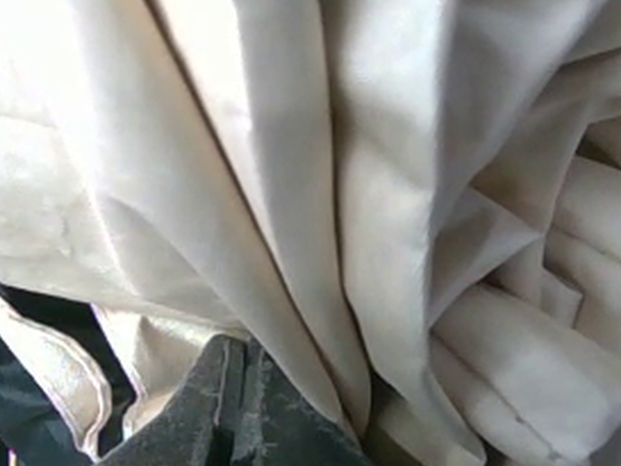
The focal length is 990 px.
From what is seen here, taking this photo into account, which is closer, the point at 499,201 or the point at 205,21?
the point at 205,21

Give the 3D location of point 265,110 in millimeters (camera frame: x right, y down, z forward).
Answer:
(-4, -11, 88)

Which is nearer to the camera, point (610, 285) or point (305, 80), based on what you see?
point (305, 80)

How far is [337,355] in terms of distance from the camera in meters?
0.106

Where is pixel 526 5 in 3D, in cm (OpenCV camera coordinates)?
(1.9, -2.0, 8.8)

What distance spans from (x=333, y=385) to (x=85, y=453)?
103 mm

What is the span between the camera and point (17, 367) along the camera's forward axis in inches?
8.40

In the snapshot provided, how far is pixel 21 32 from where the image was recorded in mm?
91

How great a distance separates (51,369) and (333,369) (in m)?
0.088

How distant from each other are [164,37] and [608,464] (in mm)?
70

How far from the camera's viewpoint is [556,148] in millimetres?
103

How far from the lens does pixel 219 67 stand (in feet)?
0.284

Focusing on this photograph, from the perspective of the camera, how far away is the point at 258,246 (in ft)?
0.320

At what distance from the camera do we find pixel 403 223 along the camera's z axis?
0.094 meters

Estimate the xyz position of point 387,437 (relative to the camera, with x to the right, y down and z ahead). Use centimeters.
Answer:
(0.9, 2.4, 11.7)

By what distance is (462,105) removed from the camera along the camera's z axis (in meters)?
0.092

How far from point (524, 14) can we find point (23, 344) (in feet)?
0.413

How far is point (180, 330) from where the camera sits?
0.138 metres
